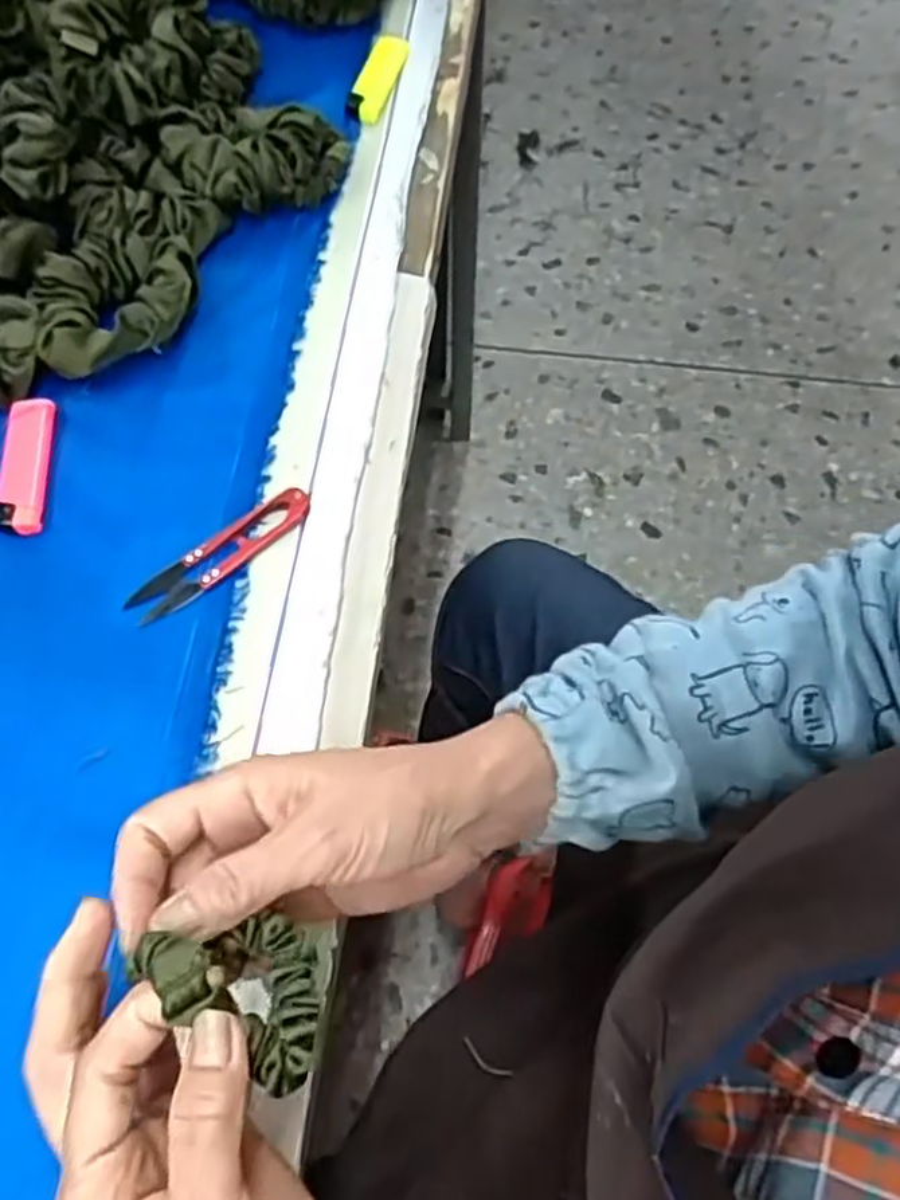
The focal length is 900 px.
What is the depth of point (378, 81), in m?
0.597
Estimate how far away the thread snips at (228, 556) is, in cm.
44.1
